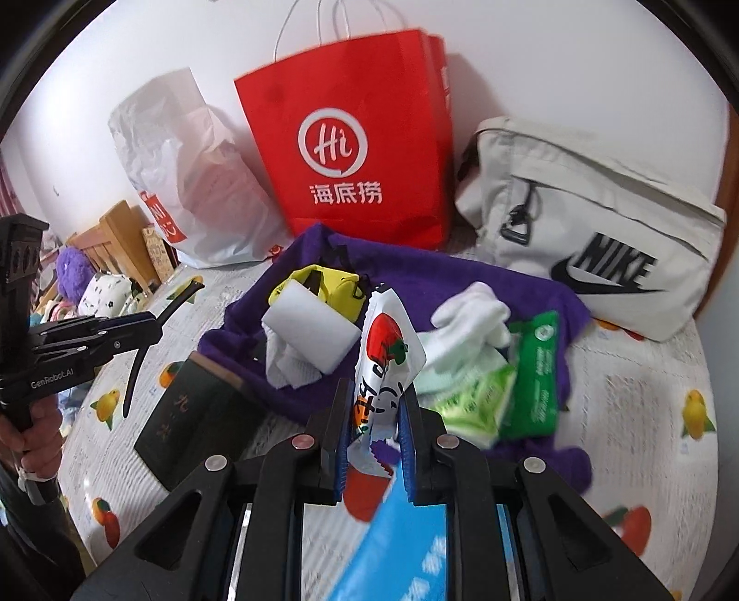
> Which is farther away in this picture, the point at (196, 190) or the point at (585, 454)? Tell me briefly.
Probably the point at (196, 190).
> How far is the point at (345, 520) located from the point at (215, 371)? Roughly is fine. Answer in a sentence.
My estimate is 0.16 meters.
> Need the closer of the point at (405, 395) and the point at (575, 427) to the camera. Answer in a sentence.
The point at (405, 395) is closest.
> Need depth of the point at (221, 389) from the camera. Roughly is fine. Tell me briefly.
0.20 meters.
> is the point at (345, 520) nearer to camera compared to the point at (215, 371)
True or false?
true
